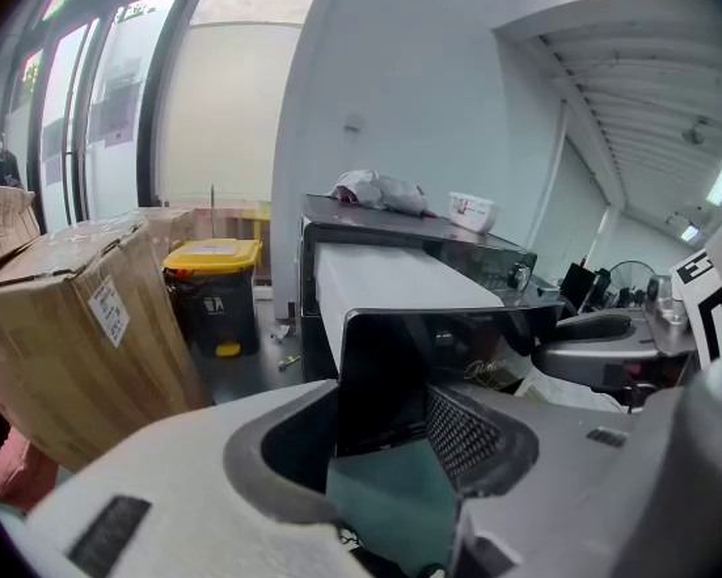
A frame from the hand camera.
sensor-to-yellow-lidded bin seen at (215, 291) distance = 745 millimetres.
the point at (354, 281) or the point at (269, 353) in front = The point at (354, 281).
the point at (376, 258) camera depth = 213 millimetres.
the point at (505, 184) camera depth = 1226 millimetres.
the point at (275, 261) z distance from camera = 1103 millimetres.
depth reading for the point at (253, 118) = 905 millimetres.
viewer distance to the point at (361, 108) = 810 millimetres.
